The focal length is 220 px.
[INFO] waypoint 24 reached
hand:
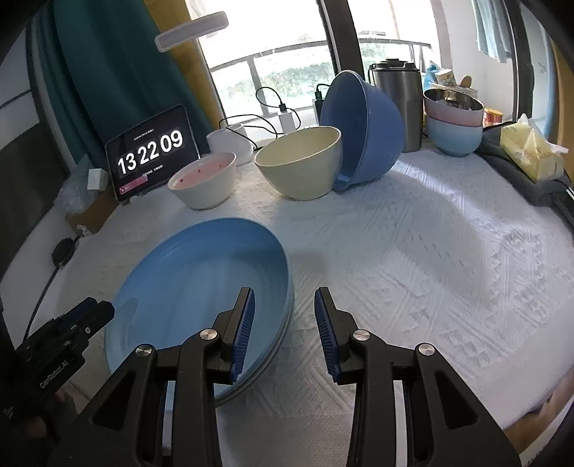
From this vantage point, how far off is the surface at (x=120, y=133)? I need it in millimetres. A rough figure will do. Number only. 439
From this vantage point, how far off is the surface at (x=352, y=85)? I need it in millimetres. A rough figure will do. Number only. 233
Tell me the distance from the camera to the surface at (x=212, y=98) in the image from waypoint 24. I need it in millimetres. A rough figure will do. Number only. 432
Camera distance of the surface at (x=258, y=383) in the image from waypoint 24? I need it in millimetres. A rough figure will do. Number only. 134
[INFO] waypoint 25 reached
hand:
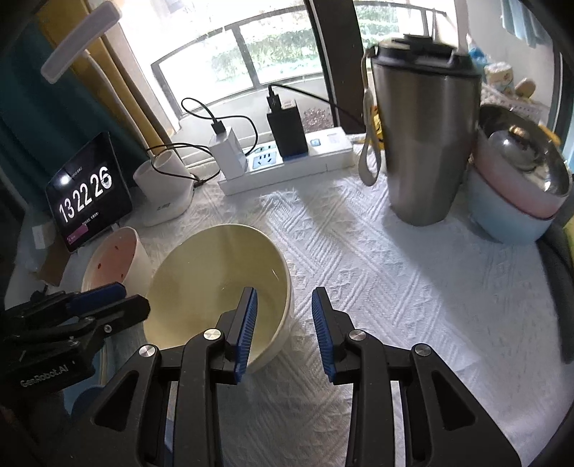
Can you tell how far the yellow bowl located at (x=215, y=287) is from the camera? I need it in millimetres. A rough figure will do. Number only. 190
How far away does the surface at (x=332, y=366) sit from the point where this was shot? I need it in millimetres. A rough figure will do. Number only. 69
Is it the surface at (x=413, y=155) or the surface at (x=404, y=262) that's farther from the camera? surface at (x=404, y=262)
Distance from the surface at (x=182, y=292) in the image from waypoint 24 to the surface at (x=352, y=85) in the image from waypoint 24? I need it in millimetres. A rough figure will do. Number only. 321
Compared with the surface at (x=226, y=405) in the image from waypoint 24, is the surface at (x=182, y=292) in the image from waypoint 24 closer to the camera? no
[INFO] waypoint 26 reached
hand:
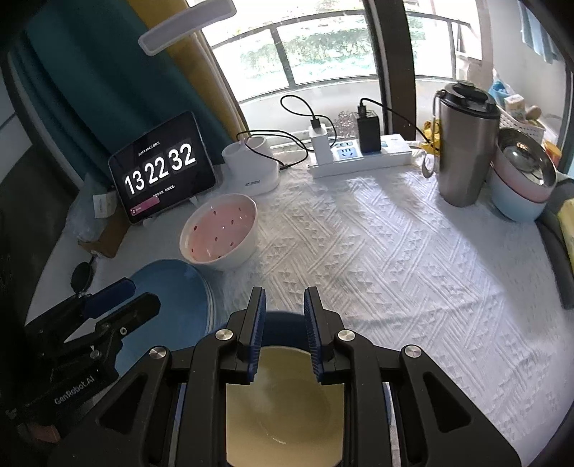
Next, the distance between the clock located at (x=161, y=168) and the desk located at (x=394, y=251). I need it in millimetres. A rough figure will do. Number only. 450
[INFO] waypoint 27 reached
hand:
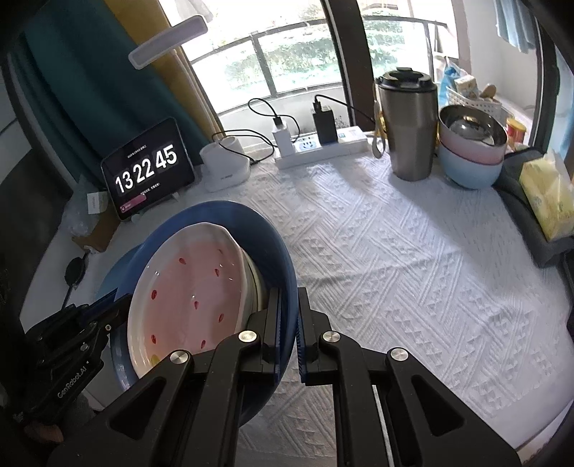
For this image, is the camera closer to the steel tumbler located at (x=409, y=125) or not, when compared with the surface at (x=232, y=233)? no
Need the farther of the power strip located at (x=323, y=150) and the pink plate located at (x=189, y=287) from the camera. power strip
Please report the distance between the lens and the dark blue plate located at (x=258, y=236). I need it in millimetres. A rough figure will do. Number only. 139
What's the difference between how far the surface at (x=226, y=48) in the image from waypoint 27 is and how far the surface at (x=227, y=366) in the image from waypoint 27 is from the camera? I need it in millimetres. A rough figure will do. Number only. 1245
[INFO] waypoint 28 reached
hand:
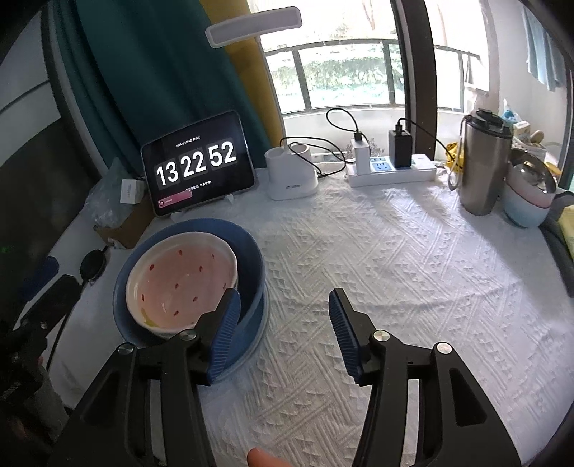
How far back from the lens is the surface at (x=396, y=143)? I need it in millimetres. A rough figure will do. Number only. 335
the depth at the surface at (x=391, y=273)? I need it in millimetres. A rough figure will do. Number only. 250
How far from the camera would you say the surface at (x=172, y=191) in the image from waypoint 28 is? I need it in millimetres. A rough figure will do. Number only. 434
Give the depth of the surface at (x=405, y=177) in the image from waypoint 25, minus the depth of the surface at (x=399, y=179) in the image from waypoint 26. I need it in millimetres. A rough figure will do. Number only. -150
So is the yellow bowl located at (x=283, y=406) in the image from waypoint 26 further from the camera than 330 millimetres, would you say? no
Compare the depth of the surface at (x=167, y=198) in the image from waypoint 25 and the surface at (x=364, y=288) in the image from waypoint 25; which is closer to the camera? surface at (x=364, y=288) in the image from waypoint 25
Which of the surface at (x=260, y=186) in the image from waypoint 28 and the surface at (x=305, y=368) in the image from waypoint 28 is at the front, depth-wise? surface at (x=305, y=368) in the image from waypoint 28
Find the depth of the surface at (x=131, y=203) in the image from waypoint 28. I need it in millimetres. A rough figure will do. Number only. 376
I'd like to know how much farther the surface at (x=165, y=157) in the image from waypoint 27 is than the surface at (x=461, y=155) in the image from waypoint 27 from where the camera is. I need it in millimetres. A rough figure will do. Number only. 223
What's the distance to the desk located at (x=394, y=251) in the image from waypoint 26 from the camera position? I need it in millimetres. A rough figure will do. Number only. 246
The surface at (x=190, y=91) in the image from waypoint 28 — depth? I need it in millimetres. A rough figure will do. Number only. 373
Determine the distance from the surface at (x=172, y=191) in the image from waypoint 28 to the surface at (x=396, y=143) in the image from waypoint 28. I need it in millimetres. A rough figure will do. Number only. 459
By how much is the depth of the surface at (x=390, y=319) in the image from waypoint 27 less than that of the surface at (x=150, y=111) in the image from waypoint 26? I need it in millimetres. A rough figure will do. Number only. 171
